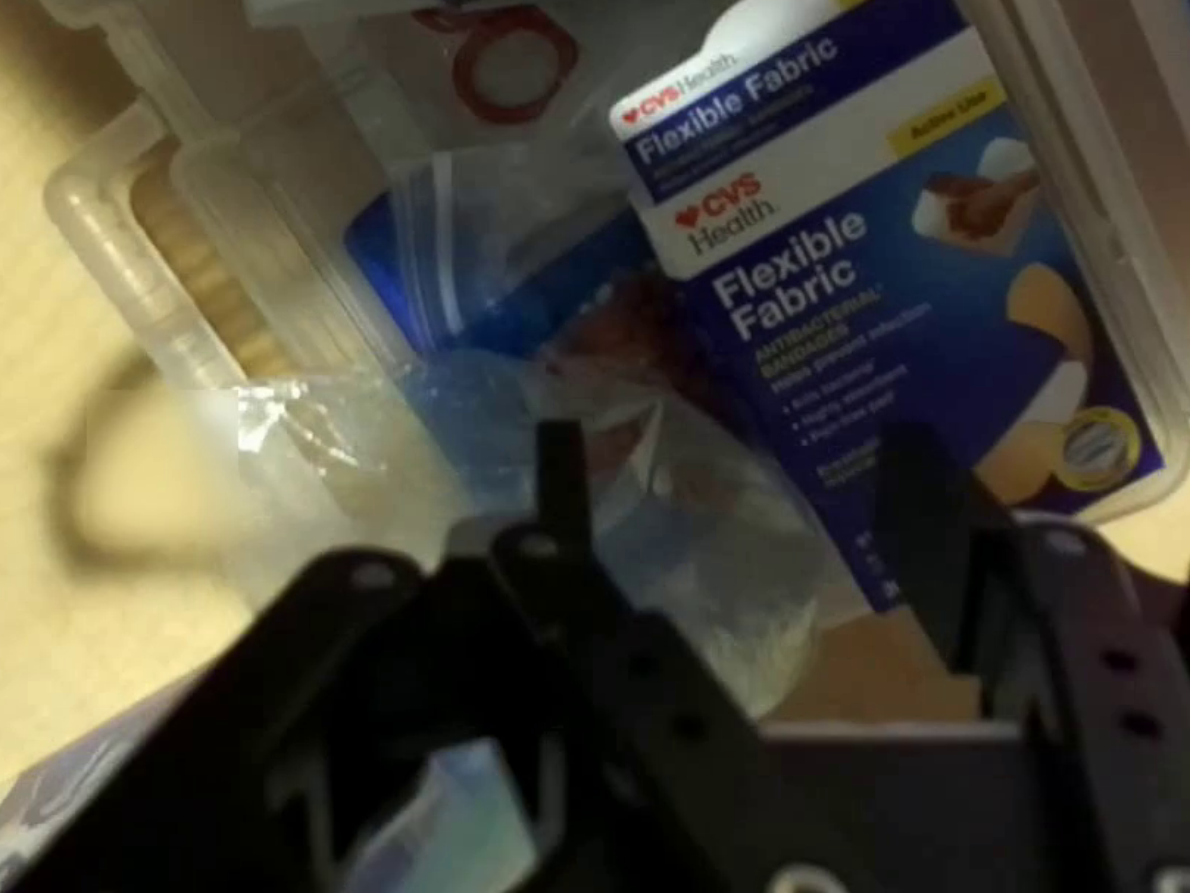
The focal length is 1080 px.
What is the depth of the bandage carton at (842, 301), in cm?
21.5
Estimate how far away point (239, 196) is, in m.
0.26
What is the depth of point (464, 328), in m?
0.26
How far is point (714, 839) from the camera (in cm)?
7.3
